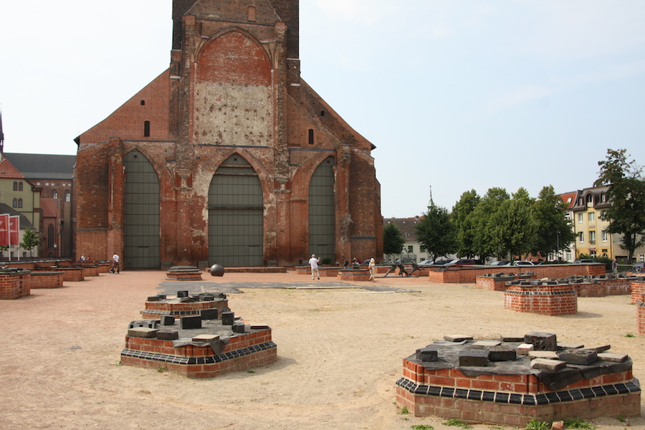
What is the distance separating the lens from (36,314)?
11.5m

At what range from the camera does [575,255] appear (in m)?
63.6

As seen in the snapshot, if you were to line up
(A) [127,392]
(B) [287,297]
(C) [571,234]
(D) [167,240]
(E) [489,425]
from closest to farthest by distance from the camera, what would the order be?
(E) [489,425], (A) [127,392], (B) [287,297], (D) [167,240], (C) [571,234]

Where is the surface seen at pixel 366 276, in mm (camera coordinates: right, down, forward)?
(2198, 3092, 26953)

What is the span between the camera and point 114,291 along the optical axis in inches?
709

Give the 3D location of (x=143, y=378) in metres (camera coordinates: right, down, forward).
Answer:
(-2.11, 1.94, 6.39)

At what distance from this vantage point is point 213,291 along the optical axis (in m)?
17.2

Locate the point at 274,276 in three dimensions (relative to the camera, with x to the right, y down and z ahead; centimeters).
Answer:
(-270, 347, 3061)

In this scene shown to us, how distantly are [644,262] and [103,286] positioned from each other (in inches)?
1563

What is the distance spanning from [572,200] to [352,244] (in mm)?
40511

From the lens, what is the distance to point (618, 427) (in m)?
4.67

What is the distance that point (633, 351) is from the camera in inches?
311

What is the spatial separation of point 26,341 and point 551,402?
7487mm

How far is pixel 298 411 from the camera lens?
5328 millimetres

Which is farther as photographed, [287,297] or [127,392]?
[287,297]

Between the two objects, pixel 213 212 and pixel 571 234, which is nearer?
pixel 213 212

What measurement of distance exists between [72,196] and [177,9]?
43655mm

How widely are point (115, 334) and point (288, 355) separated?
336 centimetres

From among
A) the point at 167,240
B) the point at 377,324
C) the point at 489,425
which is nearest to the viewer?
the point at 489,425

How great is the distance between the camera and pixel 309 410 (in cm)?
534

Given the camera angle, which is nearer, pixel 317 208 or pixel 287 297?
pixel 287 297

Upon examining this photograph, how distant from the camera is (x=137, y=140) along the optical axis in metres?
37.2

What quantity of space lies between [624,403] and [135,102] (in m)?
37.4
